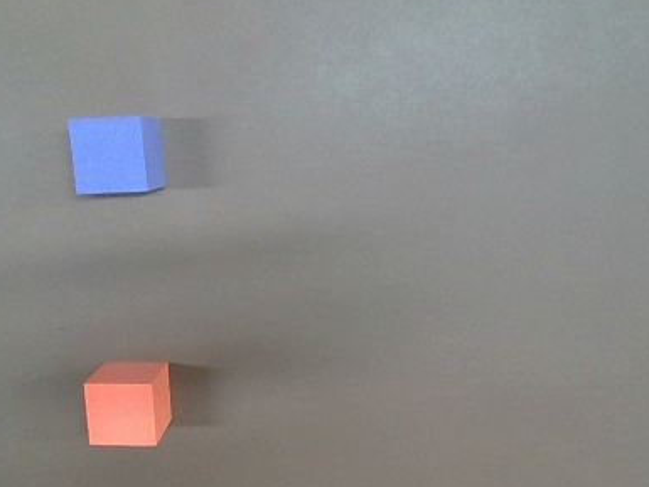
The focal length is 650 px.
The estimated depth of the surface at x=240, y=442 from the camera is 63.7 centimeters.
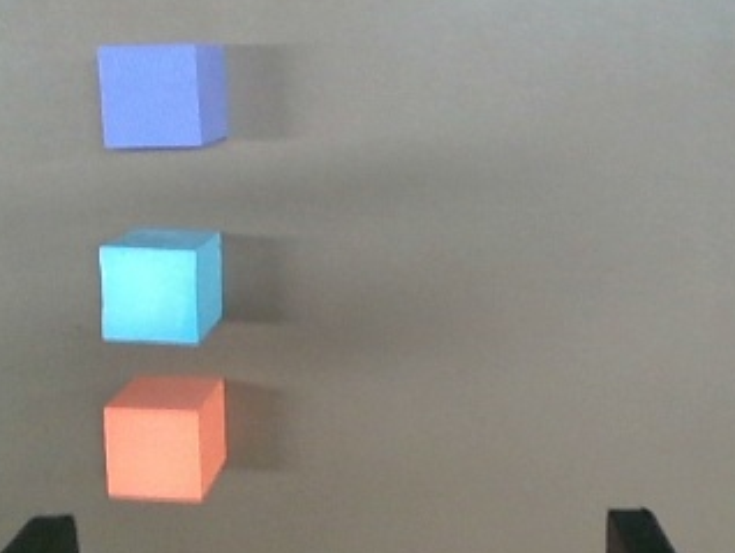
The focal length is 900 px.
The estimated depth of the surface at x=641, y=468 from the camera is 61.4 centimeters.
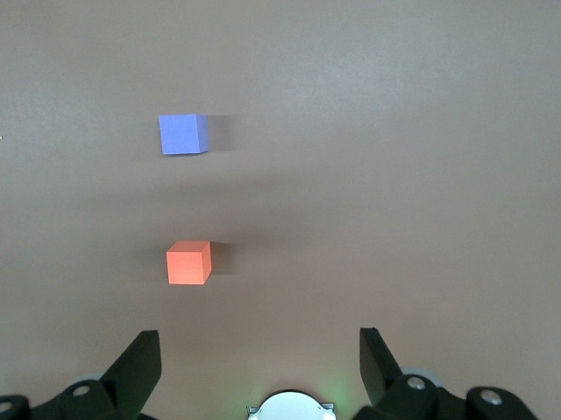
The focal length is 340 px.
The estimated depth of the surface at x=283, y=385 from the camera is 71.9 centimeters.
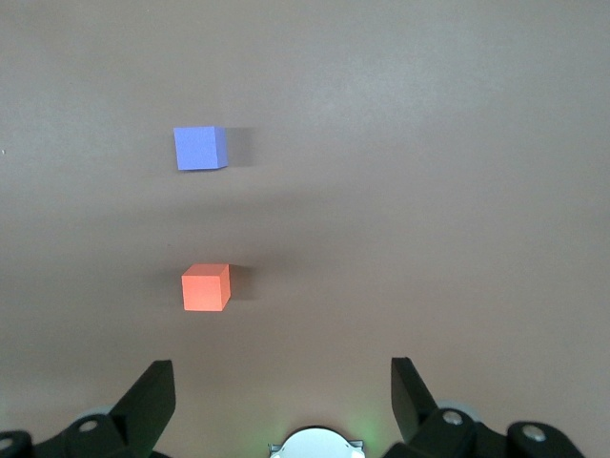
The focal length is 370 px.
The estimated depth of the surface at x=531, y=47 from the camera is 53.6 centimeters.
